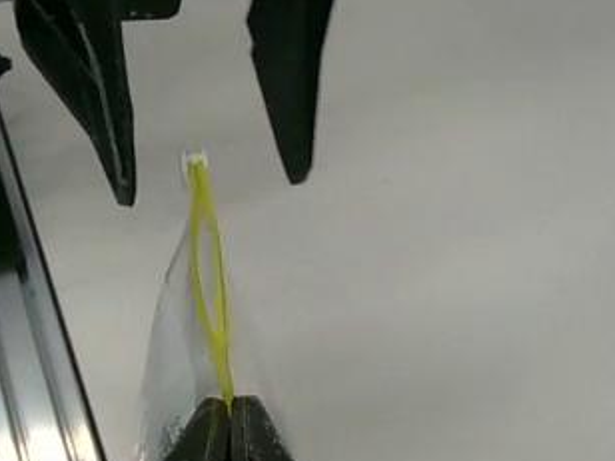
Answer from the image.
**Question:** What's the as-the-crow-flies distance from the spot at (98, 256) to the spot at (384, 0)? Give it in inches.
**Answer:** roughly 15.5 in

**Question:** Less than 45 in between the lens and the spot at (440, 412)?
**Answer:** yes

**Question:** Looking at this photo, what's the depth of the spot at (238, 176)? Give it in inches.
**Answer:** roughly 25.1 in

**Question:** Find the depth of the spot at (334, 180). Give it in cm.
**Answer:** roughly 64.0 cm

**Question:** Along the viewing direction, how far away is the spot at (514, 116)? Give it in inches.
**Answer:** roughly 27.4 in

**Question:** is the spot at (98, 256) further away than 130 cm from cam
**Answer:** no

